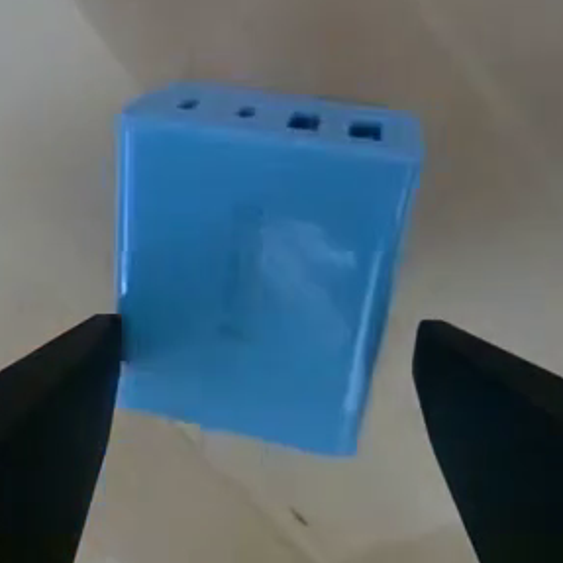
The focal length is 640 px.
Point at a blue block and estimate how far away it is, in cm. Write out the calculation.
Location: (263, 267)
Opposite edges: (117, 246), (391, 287)
Apparent size = sqrt((391 - 117)**2 + (287 - 246)**2) = 277 px
Real size ~ 4.3 cm
Distance from the camera = focal length * real size / apparent size = 640 * 4.3 / 277 = 9.9 cm
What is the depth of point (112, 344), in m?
0.10
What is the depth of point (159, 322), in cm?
10.5
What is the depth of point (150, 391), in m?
0.11
